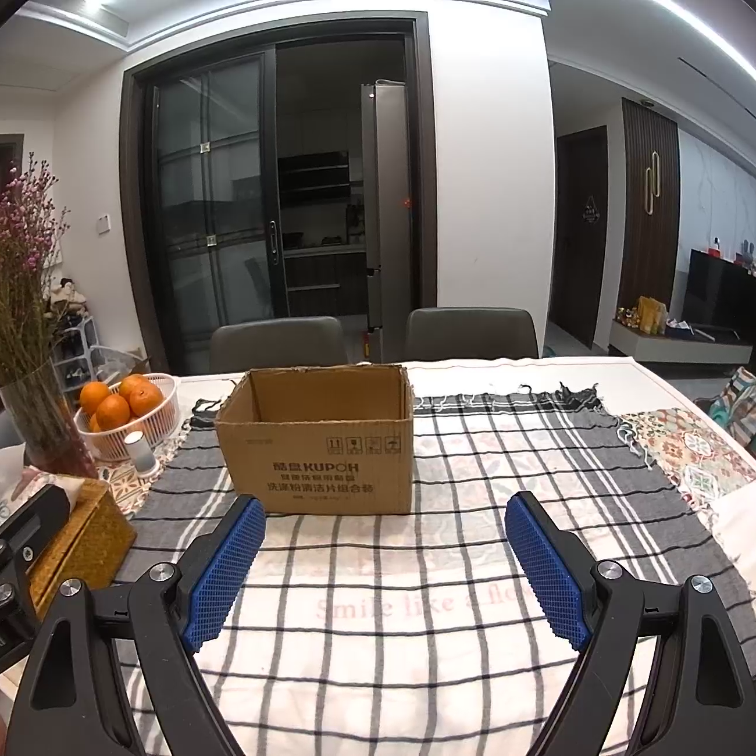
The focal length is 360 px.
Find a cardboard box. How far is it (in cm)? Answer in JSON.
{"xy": [308, 439], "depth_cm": 38.8}
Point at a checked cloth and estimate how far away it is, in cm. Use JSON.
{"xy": [392, 634], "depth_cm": 30.6}
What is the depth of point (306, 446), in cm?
39.3
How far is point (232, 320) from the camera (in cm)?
174.1
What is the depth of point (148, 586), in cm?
6.4
